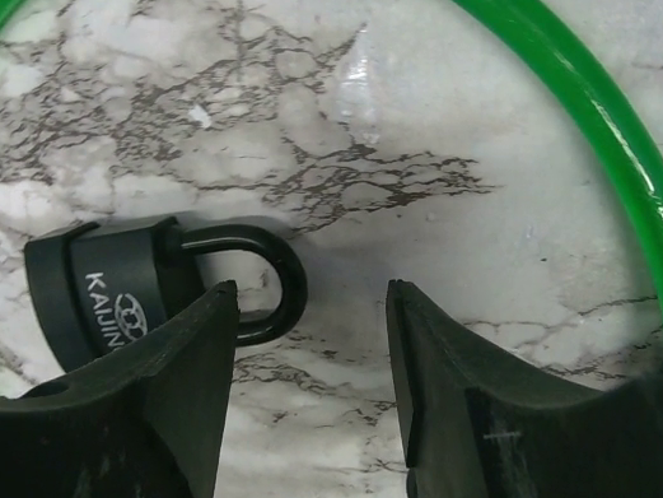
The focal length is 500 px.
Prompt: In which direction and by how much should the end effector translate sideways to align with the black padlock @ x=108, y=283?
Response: left 6.5 centimeters

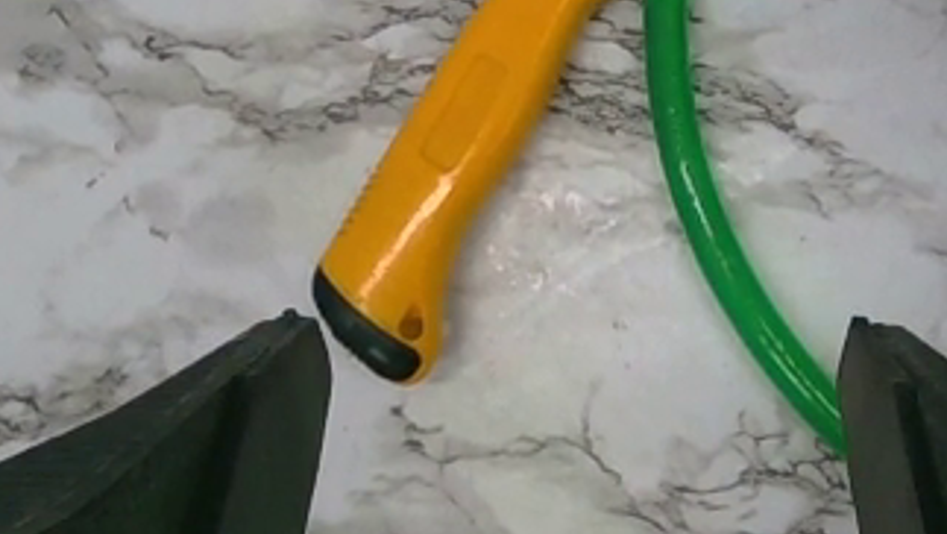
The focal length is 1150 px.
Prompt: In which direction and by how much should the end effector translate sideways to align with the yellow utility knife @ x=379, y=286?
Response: left 5.8 centimeters

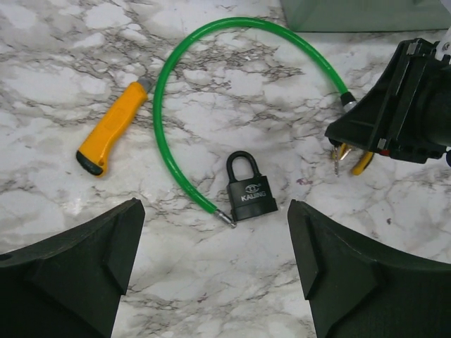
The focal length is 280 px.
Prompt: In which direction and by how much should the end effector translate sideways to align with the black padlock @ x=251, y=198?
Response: right 3.5 centimeters

